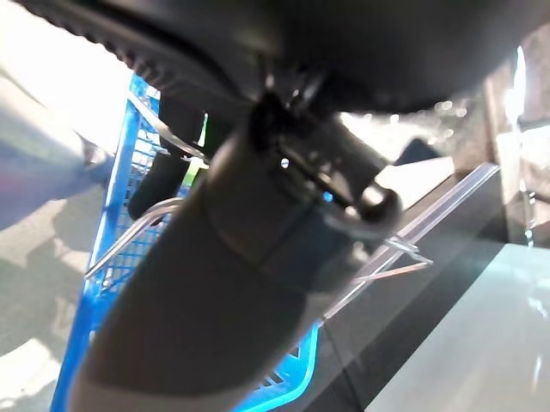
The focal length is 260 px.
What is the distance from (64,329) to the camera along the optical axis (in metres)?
0.456

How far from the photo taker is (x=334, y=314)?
1.909 ft

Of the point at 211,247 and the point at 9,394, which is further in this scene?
the point at 9,394

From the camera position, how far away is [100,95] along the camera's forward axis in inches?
18.59

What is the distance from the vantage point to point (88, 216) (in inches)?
18.41

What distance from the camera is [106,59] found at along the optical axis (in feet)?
1.560

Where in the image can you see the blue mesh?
(129, 259)

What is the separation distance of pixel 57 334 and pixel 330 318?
0.518 meters

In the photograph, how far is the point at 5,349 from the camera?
16.47 inches

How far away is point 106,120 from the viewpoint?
47.7 cm

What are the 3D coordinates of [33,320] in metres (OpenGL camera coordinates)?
(-0.413, -0.175, -0.436)

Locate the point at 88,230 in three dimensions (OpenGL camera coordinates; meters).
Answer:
(-0.339, -0.022, -0.469)

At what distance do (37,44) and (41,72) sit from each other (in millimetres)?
47

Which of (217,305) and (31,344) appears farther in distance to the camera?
(31,344)

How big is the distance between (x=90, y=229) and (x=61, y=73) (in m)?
0.273

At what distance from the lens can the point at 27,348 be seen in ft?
1.419

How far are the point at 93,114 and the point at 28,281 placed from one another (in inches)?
12.08
